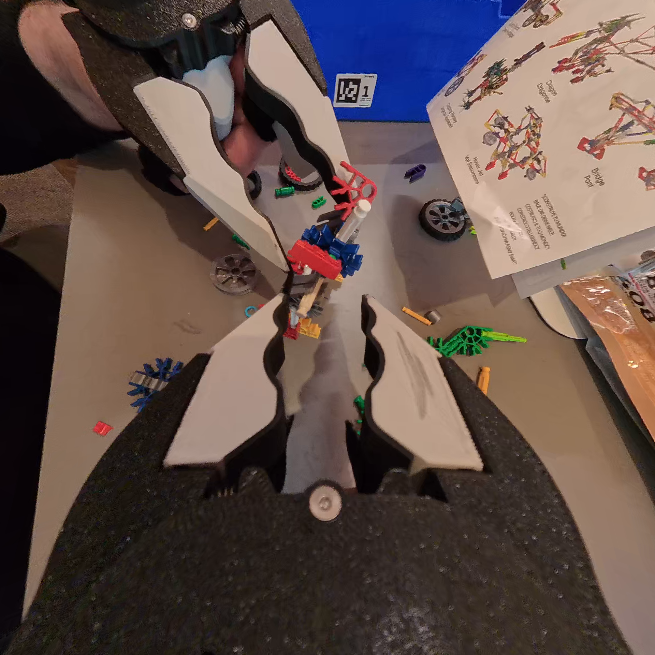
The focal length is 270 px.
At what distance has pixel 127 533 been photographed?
50 mm

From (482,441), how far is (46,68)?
0.308 m

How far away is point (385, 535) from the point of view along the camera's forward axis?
0.155 ft

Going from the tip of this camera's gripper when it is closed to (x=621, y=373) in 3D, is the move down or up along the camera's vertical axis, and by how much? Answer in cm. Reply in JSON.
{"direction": "down", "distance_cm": 4.9}

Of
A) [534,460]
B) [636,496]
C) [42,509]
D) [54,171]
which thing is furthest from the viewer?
[54,171]

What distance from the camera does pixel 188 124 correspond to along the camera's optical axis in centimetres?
12.6

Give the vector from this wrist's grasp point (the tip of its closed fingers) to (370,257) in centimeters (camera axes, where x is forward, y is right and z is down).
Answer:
(9.1, 3.7, -4.7)

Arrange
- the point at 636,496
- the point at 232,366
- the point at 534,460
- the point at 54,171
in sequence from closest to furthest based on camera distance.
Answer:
1. the point at 534,460
2. the point at 232,366
3. the point at 636,496
4. the point at 54,171

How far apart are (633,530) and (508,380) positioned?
0.118 m

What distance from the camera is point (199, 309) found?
0.689 feet

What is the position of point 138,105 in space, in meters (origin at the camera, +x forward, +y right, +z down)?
(0.121, -0.083, -0.097)

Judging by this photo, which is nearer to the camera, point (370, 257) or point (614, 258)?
point (614, 258)

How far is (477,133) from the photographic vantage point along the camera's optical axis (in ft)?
0.542

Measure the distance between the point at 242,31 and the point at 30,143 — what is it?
21.2 cm

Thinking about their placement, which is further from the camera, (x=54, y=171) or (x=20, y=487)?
(x=54, y=171)

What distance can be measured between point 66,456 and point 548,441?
1.054 feet

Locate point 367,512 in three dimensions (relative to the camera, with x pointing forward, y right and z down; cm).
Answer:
(5.0, 0.7, 3.4)

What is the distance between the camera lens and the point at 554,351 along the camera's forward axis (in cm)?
22.8

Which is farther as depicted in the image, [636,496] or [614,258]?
[636,496]

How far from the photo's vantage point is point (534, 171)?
145 mm

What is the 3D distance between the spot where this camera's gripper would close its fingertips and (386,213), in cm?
15.7

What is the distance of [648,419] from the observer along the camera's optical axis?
19.2 centimetres

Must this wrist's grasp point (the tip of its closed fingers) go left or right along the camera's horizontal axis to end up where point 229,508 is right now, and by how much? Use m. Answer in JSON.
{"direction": "left", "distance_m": 0.018}

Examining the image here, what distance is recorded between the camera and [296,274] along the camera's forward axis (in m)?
0.153

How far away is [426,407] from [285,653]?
5.5cm

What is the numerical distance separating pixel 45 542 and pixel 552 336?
37.2 centimetres

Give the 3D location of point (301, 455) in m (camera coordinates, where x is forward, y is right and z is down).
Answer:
(0.181, -0.017, 0.084)
